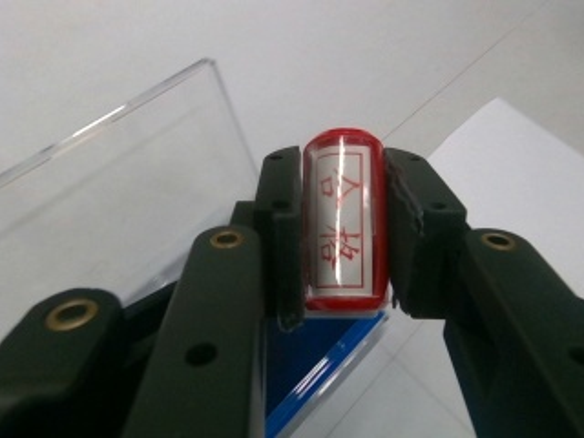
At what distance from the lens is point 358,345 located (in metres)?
0.18

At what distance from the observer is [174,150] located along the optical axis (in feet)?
0.82

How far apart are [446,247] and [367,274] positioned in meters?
0.02

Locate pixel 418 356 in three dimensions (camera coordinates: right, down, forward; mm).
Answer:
(64, 69, 196)

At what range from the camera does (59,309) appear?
65 mm

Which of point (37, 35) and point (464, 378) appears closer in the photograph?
point (464, 378)

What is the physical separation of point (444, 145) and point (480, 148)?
0.03m

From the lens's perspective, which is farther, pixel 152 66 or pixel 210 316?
pixel 152 66

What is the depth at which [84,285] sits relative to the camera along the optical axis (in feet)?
0.69

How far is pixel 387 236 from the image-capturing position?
0.10 metres

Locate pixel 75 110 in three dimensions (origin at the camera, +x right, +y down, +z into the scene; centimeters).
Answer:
(-13.9, -7.0, 26.3)

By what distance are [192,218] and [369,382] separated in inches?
5.09

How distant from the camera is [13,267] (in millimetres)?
213

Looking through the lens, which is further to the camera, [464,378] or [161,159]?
[161,159]

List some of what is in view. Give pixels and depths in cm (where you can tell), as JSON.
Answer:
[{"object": "clear lid", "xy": [83, 227]}, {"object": "red stamp", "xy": [344, 223], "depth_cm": 10.0}]

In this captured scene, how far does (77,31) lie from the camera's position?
296 millimetres

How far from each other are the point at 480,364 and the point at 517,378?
0.051 feet

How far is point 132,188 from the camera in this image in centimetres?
23.7
